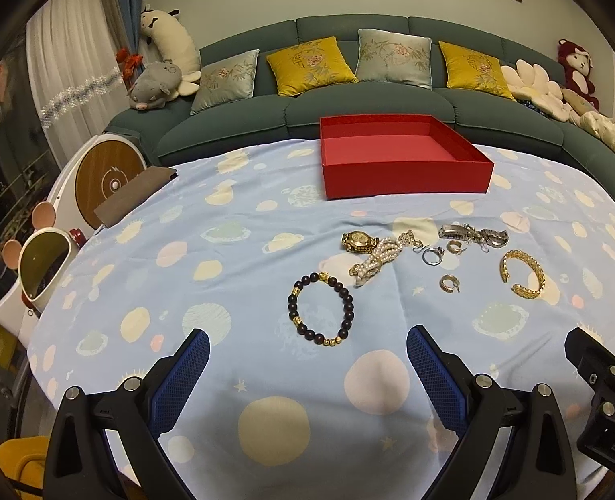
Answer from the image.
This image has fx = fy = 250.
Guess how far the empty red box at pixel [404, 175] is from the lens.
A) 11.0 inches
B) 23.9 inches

A

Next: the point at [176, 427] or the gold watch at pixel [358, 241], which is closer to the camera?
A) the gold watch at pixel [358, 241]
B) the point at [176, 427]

B

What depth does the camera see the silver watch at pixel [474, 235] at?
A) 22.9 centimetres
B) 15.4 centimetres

A

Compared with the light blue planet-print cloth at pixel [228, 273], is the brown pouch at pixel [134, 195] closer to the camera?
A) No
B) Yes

A

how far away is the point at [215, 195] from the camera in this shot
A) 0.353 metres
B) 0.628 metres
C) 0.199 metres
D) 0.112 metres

A

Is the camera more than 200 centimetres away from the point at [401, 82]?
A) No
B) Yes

A

